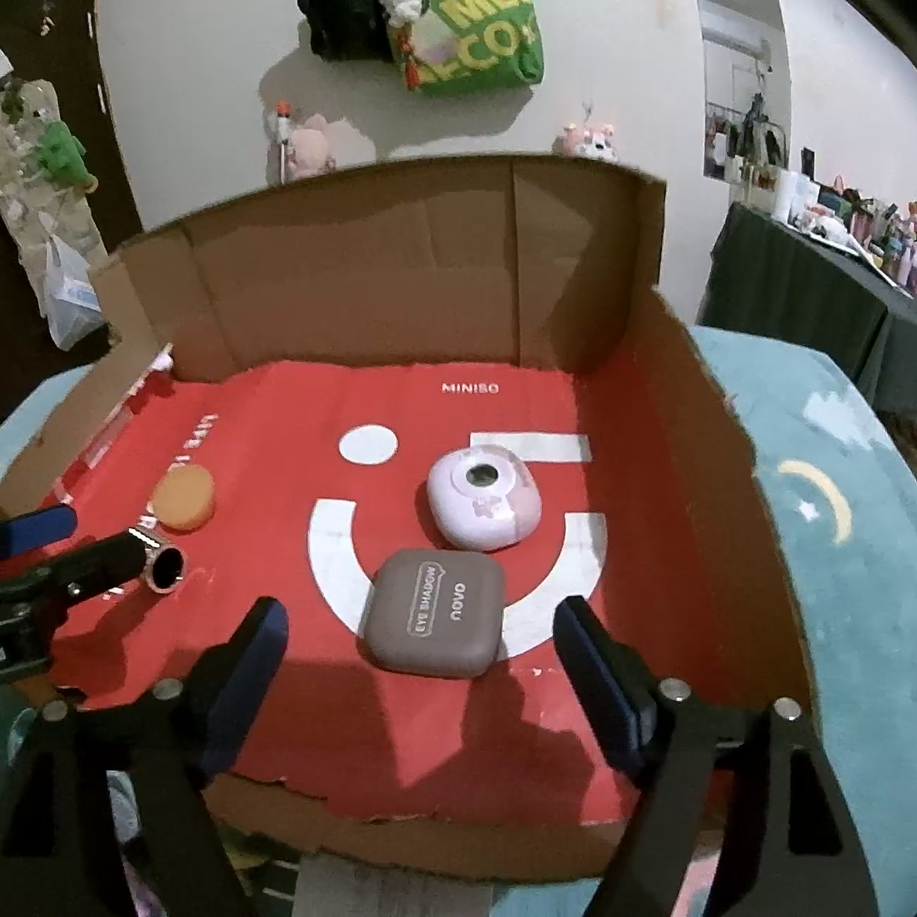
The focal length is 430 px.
Is the breadth of the brown case at (435, 616) smaller than 80 millimetres? yes
What depth would a depth sensor at the camera report for the brown case at (435, 616)? Answer in a sentence. The brown case at (435, 616) appears at a camera distance of 145 millimetres.
How far back from the lens is the box at (470, 259)? Answer in a sentence. The distance from the camera to the box at (470, 259) is 222 millimetres.
